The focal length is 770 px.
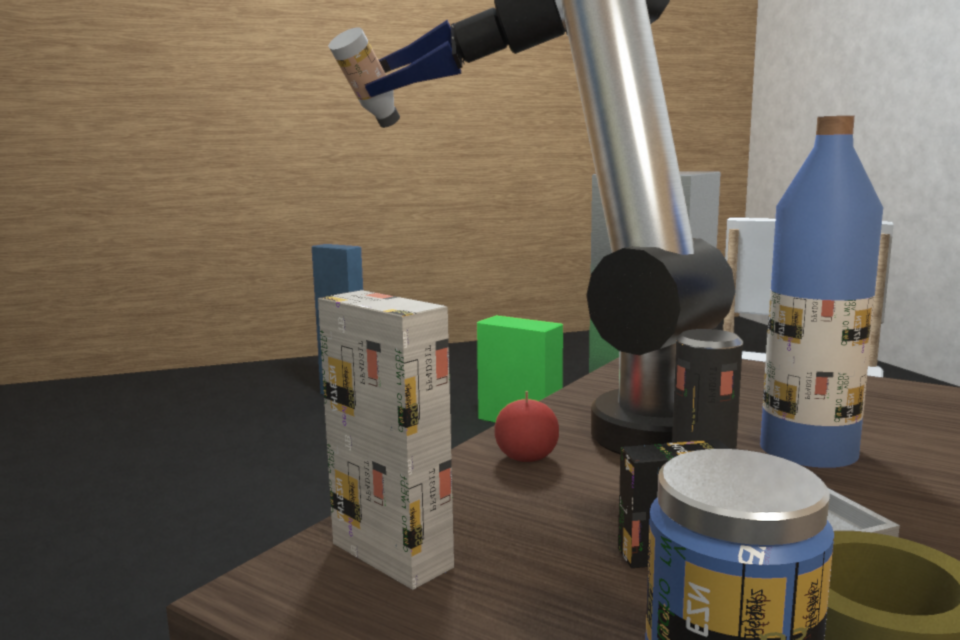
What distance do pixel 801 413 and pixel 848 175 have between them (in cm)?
21.3

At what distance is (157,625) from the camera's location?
1762 millimetres

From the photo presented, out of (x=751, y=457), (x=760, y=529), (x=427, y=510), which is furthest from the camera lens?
(x=427, y=510)

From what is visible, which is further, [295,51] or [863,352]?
[295,51]

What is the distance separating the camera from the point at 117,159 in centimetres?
360.0

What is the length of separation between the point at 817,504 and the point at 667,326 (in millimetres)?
374

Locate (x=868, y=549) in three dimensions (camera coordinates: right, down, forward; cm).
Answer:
(23.9, 14.1, 47.3)

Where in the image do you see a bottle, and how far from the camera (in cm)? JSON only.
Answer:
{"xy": [363, 73], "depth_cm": 95.4}

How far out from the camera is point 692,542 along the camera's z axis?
32.5 centimetres

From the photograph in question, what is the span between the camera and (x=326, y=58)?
12.440 ft

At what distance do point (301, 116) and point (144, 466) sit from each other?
192.1 cm

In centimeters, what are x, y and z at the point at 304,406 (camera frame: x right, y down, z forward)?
(-74.4, 36.7, 326.2)

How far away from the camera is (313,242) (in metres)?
3.953

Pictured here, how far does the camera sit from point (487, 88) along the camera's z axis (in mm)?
4067

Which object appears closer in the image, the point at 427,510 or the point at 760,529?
the point at 760,529

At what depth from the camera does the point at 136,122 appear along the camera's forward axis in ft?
11.788

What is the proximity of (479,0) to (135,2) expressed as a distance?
64.67 inches

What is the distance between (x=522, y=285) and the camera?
14.292 feet
